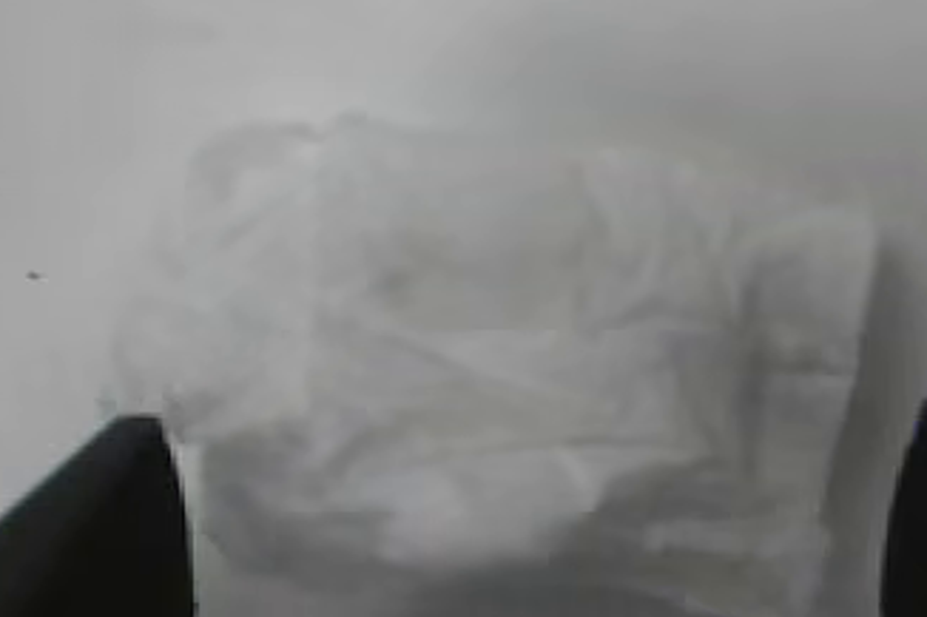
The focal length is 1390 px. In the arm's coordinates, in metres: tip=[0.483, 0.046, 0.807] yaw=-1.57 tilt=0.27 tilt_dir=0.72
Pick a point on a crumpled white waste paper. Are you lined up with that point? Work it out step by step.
Crumpled white waste paper: at (510, 353)
Going straight down, the gripper lands at: (553, 495)
Gap right in the picture ~ -0.005 m
Gap up in the picture ~ 0.012 m
Picture right, in the arm's axes = (cos(yaw), sin(yaw)) = (cos(-1.57), sin(-1.57)) = (0.001, -1.000)
Picture up, in the arm's axes = (-sin(yaw), cos(yaw)) = (1.000, 0.001)
Move = gap right * picture right + gap up * picture up = -0.005 * (0.001, -1.000) + 0.012 * (1.000, 0.001) = (0.012, 0.005) m
Goal = tip + move = (0.483, 0.046) + (0.012, 0.005) = (0.495, 0.051) m
Length of the move = sqrt(0.012**2 + 0.005**2) = 0.013 m
Lined up (within 0.02 m)? 0.013 < 0.02, so yes
